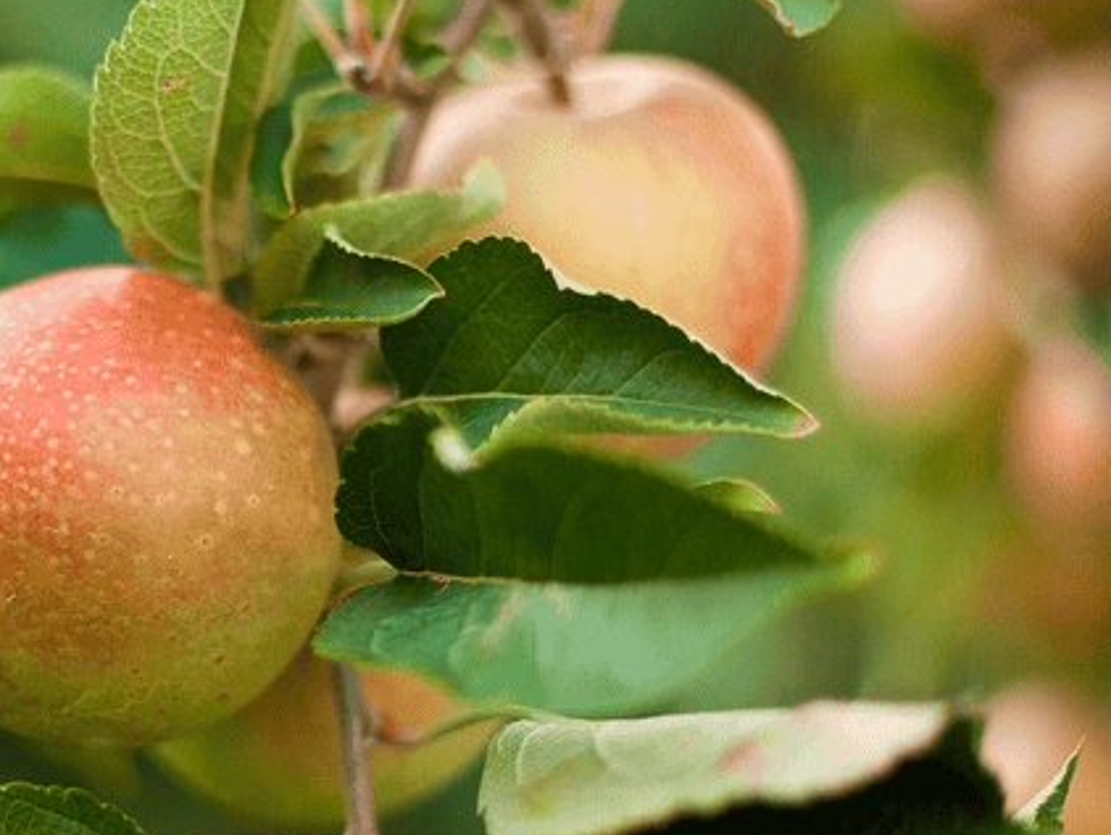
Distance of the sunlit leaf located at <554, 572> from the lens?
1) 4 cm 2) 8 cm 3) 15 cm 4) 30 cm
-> 4)
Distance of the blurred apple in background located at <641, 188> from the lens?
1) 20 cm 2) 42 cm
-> 2)
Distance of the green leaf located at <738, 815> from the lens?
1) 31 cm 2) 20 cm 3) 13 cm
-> 1)
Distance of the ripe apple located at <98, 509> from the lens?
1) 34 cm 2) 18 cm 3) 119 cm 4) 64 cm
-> 1)
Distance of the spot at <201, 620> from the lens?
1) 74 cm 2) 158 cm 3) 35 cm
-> 3)
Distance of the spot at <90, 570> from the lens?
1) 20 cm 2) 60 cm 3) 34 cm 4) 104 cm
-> 3)
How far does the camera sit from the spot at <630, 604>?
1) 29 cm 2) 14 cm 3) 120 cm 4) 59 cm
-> 1)
